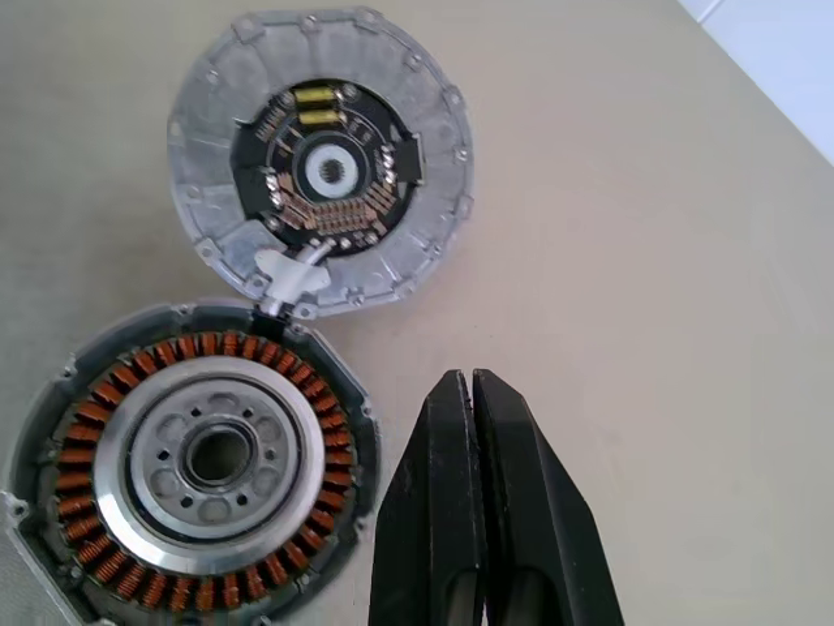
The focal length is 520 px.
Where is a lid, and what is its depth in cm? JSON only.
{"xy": [319, 142], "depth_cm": 14.2}
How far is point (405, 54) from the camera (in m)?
0.14
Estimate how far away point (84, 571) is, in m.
0.12
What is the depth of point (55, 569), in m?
0.12
